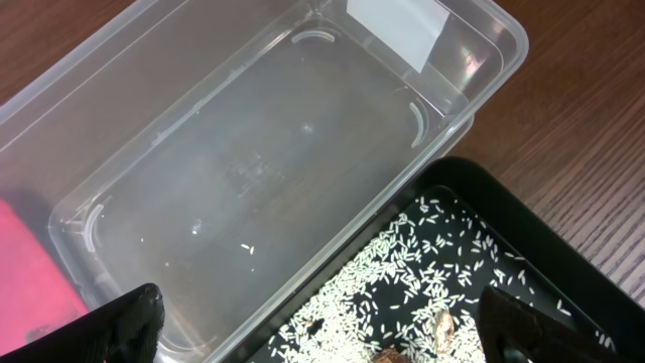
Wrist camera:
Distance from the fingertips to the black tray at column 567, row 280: 20.6 cm.
